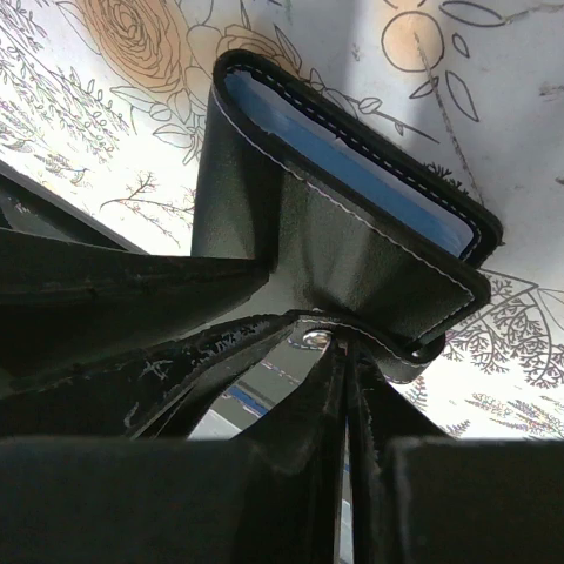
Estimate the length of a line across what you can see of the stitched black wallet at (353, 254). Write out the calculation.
Actual span ≈ 7.4 cm
Edges: (203, 152), (453, 323)
Apparent span = √((453 - 203)² + (323 - 152)²) = 303 px
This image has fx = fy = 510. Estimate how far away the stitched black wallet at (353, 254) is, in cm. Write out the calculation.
Depth = focal length · actual span / apparent span = 510 · 7.4 / 303 = 12.5 cm
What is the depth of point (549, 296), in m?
0.117
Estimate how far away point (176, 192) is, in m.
0.175
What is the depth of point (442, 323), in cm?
12.1
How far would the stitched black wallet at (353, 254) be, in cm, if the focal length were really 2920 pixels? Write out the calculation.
Depth = focal length · actual span / apparent span = 2920 · 7.4 / 303 = 71.3 cm
